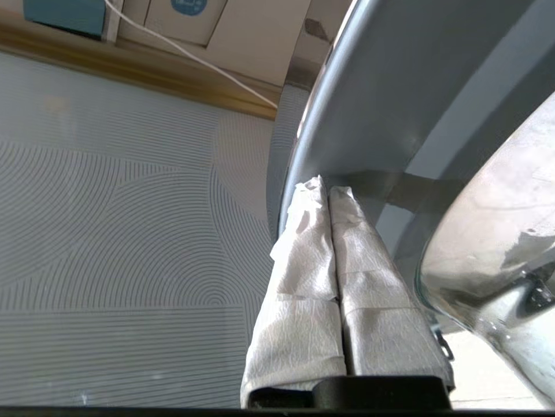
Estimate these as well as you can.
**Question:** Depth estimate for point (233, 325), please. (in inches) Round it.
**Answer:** 37 inches

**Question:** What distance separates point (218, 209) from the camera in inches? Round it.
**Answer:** 42 inches

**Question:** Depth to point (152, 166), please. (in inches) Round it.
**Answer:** 41 inches

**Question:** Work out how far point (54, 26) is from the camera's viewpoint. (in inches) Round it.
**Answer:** 38 inches

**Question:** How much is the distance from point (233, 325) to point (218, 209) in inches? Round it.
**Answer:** 13 inches

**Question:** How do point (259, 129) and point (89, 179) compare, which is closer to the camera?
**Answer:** point (89, 179)

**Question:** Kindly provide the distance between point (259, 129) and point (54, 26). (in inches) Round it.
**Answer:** 24 inches

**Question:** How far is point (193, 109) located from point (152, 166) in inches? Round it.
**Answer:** 10 inches

